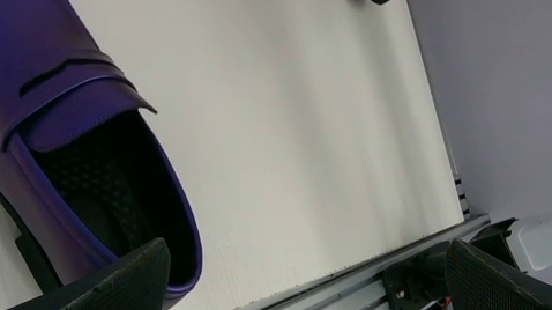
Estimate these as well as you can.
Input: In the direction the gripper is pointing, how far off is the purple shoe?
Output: The along-axis distance from the fingertips to the purple shoe works out to 117 mm.
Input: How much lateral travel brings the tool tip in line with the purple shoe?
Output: For the fingers to line up with the purple shoe, the hand should shift 152 mm left.
